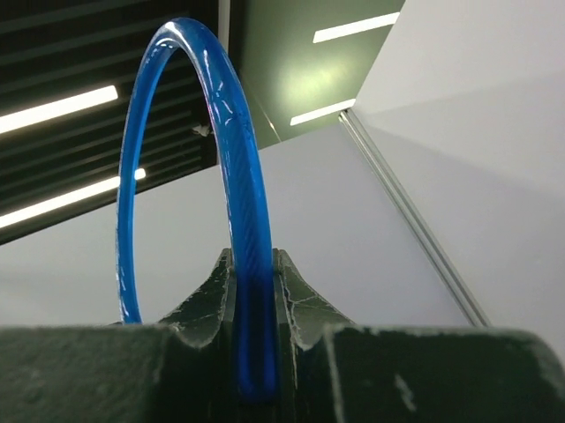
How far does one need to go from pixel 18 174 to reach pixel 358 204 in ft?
7.007

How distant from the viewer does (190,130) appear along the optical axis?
2628 millimetres

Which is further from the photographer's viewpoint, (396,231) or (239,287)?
(396,231)

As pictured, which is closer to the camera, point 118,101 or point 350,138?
point 350,138

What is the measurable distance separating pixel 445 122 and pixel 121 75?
69.51 inches

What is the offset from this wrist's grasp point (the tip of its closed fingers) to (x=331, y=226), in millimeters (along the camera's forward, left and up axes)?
(779, -126, -18)

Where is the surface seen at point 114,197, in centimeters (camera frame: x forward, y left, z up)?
(290.0, 131.1, 10.6)

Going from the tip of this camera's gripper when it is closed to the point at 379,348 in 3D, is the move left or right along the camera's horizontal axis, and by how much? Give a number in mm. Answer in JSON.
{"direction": "right", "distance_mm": 18}

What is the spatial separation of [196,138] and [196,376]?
9.265ft

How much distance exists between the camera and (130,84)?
2.033m

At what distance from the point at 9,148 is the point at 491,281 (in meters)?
2.285

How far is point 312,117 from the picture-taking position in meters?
1.887

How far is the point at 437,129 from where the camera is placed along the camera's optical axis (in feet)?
2.589

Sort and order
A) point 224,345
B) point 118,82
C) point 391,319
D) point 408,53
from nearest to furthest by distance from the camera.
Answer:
1. point 224,345
2. point 408,53
3. point 391,319
4. point 118,82

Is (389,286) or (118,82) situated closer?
(389,286)

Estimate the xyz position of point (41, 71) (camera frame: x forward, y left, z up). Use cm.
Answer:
(168.9, 110.8, 64.5)

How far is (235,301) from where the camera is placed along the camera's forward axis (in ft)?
0.323

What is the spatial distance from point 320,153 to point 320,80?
33.55 inches

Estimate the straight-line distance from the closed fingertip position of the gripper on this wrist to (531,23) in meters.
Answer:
0.618

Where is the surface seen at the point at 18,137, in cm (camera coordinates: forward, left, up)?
(194.8, 140.5, 39.3)

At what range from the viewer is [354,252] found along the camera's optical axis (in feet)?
2.990

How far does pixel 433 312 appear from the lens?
0.885 meters

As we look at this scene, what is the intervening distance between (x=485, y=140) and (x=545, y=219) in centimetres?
16.6

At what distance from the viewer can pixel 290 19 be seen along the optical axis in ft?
5.446

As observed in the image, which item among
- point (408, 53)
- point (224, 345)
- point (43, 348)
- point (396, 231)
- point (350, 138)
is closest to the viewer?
point (43, 348)

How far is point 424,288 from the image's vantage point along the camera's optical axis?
902mm

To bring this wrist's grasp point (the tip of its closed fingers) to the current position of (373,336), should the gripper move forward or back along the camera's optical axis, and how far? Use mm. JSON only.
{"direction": "back", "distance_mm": 114}
